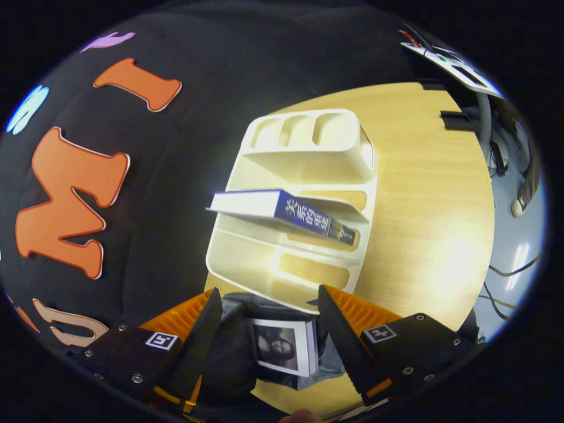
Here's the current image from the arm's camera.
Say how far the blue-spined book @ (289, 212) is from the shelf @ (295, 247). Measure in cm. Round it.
24
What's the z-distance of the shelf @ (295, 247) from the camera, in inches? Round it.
17
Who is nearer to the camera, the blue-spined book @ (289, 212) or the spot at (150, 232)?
blue-spined book @ (289, 212)
